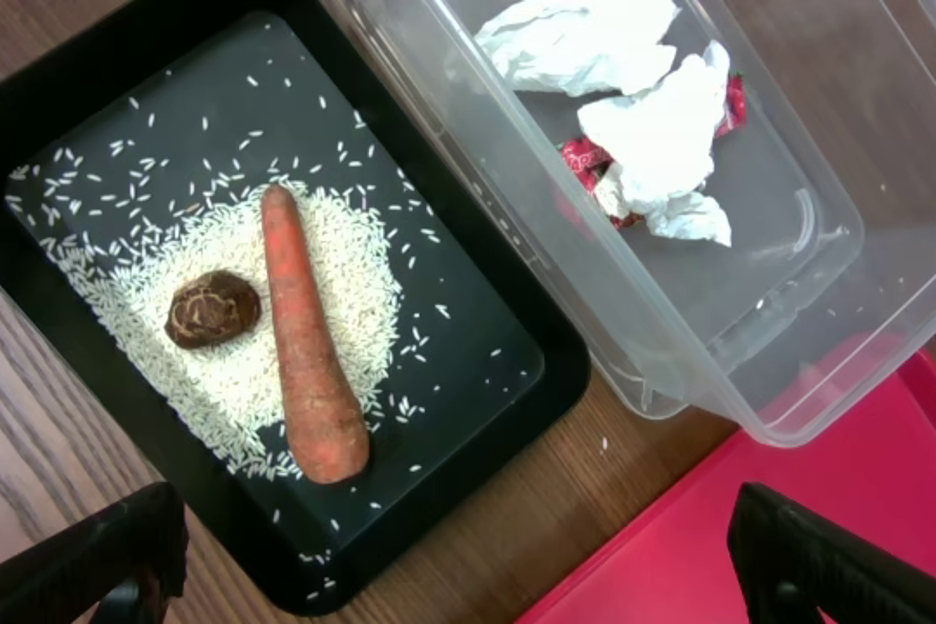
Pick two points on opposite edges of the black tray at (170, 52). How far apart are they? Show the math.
Real size ≈ 26.9 cm
Opposite edges: (69, 41), (462, 497)
Size in pixels = √((462 - 69)² + (497 - 41)²) = 602 px
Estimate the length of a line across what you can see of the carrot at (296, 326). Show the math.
Real size ≈ 13.4 cm
Opposite edges: (262, 206), (339, 478)
Size in pixels = √((339 - 262)² + (478 - 206)²) = 283 px
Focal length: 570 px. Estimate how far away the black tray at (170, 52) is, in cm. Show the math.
Depth = focal length · real size / size in pixels = 570 · 26.9 / 602 = 25.5 cm
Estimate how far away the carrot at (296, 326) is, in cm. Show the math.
Depth = focal length · real size / size in pixels = 570 · 13.4 / 283 = 27.0 cm
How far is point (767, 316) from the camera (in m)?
0.327
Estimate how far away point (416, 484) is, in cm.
29.6
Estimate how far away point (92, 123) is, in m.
0.276
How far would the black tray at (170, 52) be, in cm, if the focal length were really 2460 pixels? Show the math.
Depth = focal length · real size / size in pixels = 2460 · 26.9 / 602 = 109.9 cm
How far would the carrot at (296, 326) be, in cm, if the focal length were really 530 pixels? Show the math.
Depth = focal length · real size / size in pixels = 530 · 13.4 / 283 = 25.1 cm
